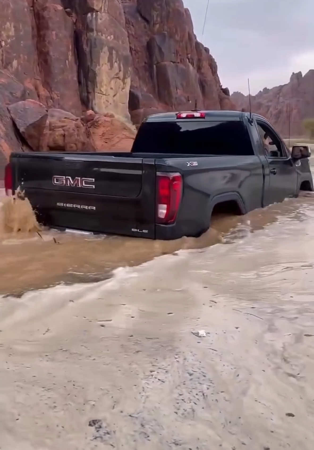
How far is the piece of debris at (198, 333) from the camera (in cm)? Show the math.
Edge pixels: (193, 334), (206, 333)
Actual span ≈ 7.7 cm
Span in the image = √((206 − 193)² + (334 − 333)²) = 13 px
Focal length ≈ 450 px
Depth = focal length × actual span / span in the image = 450 × 7.7 / 13 = 266.5 cm
